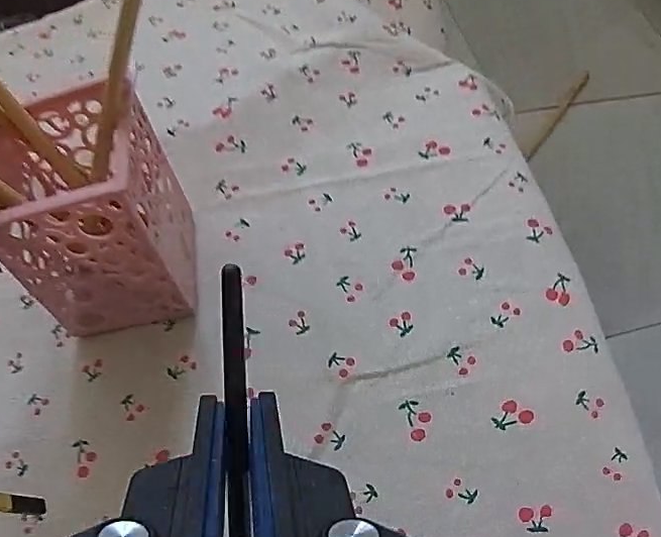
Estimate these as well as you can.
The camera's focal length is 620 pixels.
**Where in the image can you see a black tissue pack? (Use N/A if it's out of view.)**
N/A

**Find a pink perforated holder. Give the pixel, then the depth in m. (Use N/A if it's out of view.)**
(98, 224), 0.235m

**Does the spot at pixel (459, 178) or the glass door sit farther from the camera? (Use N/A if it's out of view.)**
N/A

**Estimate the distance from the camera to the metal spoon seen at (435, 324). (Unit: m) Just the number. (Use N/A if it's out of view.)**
N/A

